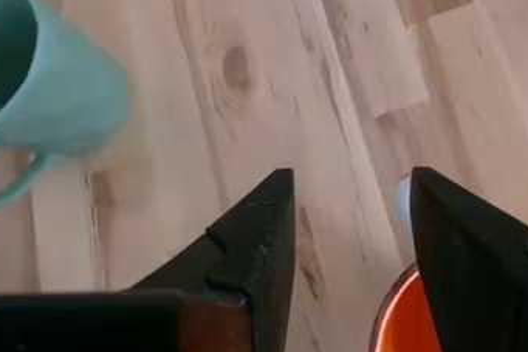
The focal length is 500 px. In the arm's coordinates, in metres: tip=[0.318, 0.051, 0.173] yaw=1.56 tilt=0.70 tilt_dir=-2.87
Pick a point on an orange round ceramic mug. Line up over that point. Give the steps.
Orange round ceramic mug: at (404, 351)
Where the gripper would land: (407, 237)
Gap right in the picture ~ 0.001 m
Gap up in the picture ~ -0.045 m
Picture right, in the arm's axes = (cos(yaw), sin(yaw)) = (cos(1.56), sin(1.56)) = (0.011, 1.000)
Picture up, in the arm's axes = (-sin(yaw), cos(yaw)) = (-1.000, 0.011)
Move = gap right * picture right + gap up * picture up = 0.001 * (0.011, 1.000) + (-0.045) * (-1.000, 0.011) = (0.045, 0.001) m
New position = tip + move = (0.318, 0.051) + (0.045, 0.001) = (0.363, 0.052) m
Length of the move = sqrt(0.045**2 + 0.001**2) = 0.045 m
Lined up before the move (within 0.02 m)? 0.045 >= 0.02, so no
